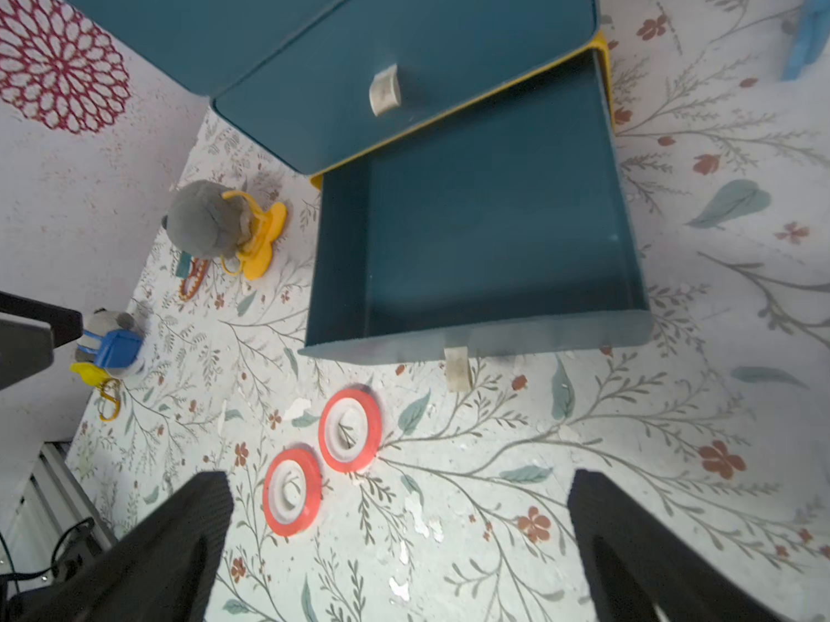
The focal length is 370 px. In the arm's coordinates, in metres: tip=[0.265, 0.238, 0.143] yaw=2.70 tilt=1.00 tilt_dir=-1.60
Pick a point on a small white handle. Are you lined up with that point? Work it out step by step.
Small white handle: pixel (387, 82)
Spot straight below the gripper: (536, 478)
Offset right in the picture ≈ -0.016 m
Offset up in the picture ≈ 0.160 m
Picture right, in the arm's axes = (cos(yaw), sin(yaw)) = (cos(2.70), sin(2.70)) = (-0.904, 0.427)
Picture up, in the arm's axes = (-sin(yaw), cos(yaw)) = (-0.427, -0.904)
Move = offset right × picture right + offset up × picture up = -0.016 × (-0.904, 0.427) + 0.160 × (-0.427, -0.904) = (-0.054, -0.151) m
Goal = tip + move = (0.265, 0.238) + (-0.054, -0.151) = (0.211, 0.087) m
Length of the move = √((-0.054)² + (-0.151)²) = 0.160 m
Lined up (within 0.02 m)? 0.160 ≥ 0.02, so no
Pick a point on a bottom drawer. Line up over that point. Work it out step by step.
Bottom drawer: pixel (478, 243)
Spot straight below the gripper: (536, 478)
Offset right in the picture ≈ -0.018 m
Offset up in the picture ≈ 0.137 m
Picture right, in the arm's axes = (cos(yaw), sin(yaw)) = (cos(2.70), sin(2.70)) = (-0.904, 0.427)
Picture up, in the arm's axes = (-sin(yaw), cos(yaw)) = (-0.427, -0.904)
Move = offset right × picture right + offset up × picture up = -0.018 × (-0.904, 0.427) + 0.137 × (-0.427, -0.904) = (-0.042, -0.132) m
Goal = tip + move = (0.265, 0.238) + (-0.042, -0.132) = (0.223, 0.106) m
Length of the move = √((-0.042)² + (-0.132)²) = 0.139 m
Lined up before moving (within 0.02 m)? 0.139 ≥ 0.02, so no
